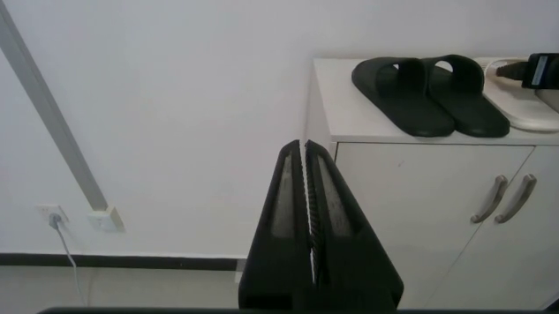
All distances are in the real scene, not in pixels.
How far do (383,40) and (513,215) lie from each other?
1.006ft

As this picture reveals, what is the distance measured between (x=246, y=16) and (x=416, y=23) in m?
0.26

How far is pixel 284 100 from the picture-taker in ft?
1.67

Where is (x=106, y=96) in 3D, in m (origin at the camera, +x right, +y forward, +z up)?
(-0.304, 0.498, 0.106)

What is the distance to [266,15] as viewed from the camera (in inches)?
16.94

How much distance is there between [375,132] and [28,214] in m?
0.82

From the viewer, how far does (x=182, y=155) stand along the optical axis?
1.890ft

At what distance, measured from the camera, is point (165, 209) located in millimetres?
669

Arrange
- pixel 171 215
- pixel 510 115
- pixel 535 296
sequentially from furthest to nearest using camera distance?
pixel 171 215 → pixel 535 296 → pixel 510 115

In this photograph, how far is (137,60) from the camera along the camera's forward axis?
18.25 inches

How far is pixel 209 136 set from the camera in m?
0.55

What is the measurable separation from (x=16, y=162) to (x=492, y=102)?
83.4 cm

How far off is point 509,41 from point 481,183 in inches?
11.70

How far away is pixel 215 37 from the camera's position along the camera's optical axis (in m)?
0.45

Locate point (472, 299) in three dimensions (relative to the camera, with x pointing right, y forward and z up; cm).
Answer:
(34.4, 50.1, -25.4)

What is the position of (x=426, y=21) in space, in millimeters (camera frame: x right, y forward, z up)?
(225, 440, 209)

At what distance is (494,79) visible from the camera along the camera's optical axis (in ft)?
1.24

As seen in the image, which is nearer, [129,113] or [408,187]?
[408,187]

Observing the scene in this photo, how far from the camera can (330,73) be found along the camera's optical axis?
0.40m

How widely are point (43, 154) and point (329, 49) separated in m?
0.59

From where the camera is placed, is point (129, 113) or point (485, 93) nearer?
point (485, 93)

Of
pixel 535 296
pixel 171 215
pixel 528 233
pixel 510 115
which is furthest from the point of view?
pixel 171 215

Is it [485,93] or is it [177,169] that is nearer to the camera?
[485,93]
